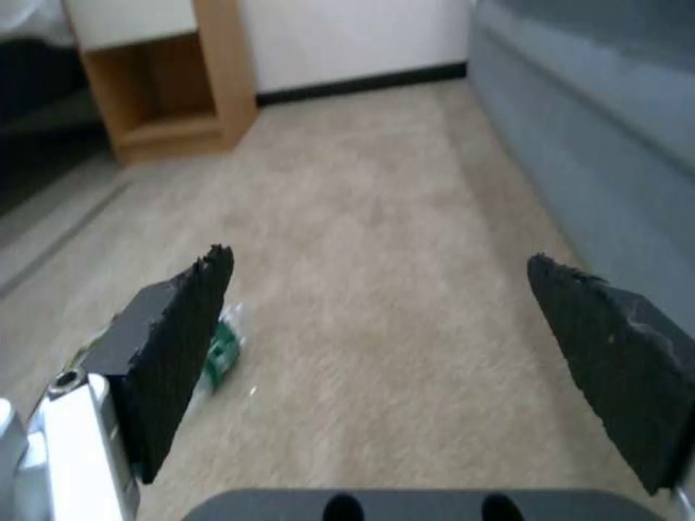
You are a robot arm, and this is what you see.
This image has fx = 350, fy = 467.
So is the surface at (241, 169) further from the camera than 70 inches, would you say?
No
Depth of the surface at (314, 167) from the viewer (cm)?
From where the picture was taken, the surface at (314, 167) is about 95.3 centimetres away.
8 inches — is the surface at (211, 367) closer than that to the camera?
No
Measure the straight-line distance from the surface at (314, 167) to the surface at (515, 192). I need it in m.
Between the surface at (314, 167) and the surface at (515, 192), the distance is 0.501 metres.
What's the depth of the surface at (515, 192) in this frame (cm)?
From where the picture was taken, the surface at (515, 192) is about 72.2 centimetres away.
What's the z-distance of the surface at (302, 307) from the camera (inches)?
From where the picture was taken, the surface at (302, 307) is about 22.1 inches away.
